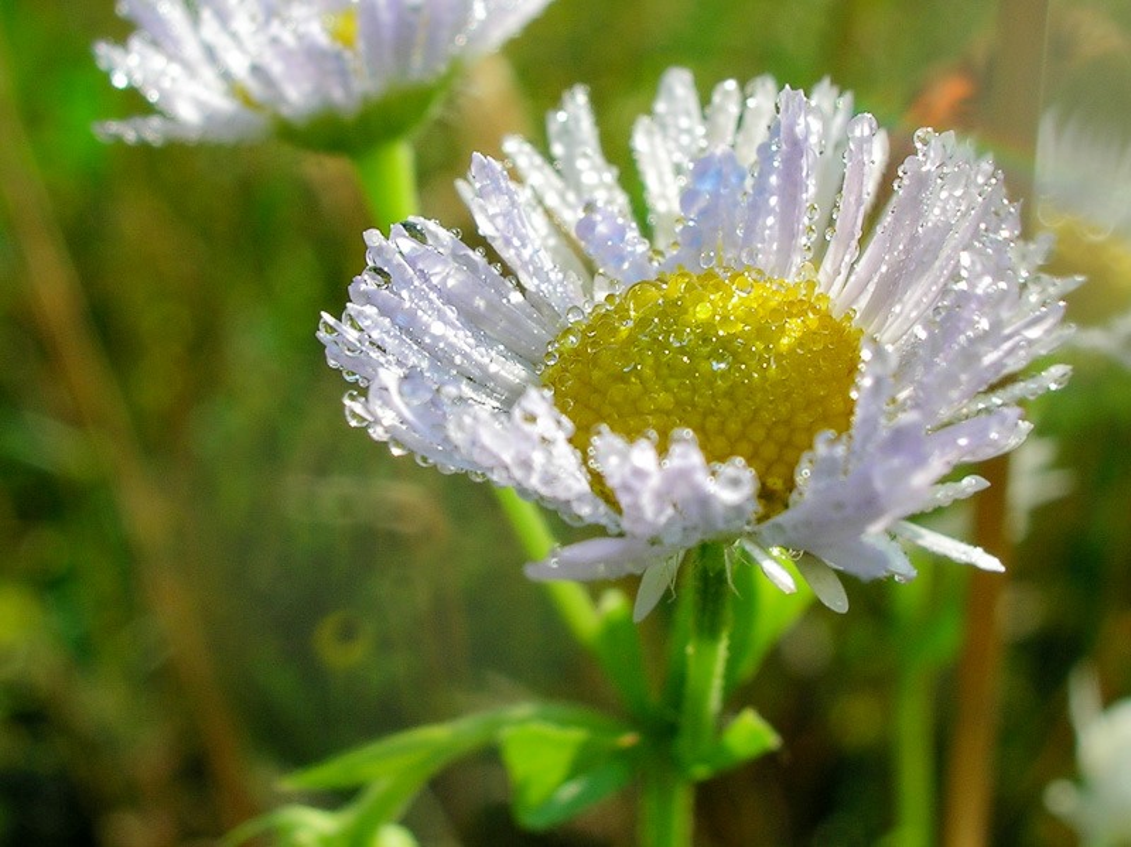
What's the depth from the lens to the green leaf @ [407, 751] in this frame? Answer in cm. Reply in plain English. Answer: As far as I can tell, the green leaf @ [407, 751] is 5.7 centimeters from the camera.
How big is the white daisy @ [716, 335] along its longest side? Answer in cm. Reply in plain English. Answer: Tip to tip, the white daisy @ [716, 335] measures about 1.8 centimeters.
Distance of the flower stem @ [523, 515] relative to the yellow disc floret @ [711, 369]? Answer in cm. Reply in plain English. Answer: The real-world distance between the yellow disc floret @ [711, 369] and the flower stem @ [523, 515] is approximately 1.0 centimeters.
